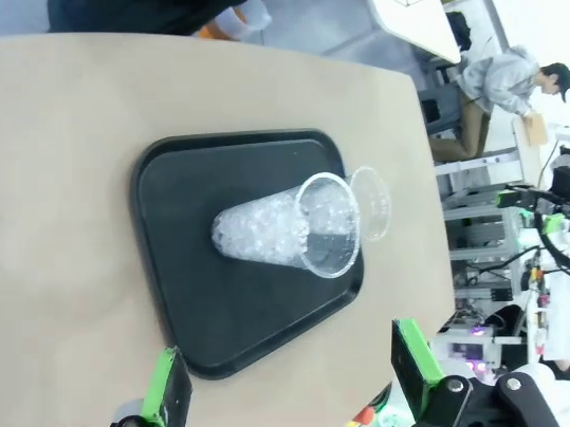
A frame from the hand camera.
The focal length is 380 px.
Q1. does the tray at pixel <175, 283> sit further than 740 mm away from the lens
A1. nope

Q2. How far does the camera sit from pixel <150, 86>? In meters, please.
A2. 0.391 m

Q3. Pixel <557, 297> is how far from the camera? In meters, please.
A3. 1.954 m

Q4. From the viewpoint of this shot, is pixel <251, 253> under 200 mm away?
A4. nope

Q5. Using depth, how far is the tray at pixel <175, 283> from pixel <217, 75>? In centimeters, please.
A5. 26.1 cm

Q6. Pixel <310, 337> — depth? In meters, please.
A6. 0.516 m

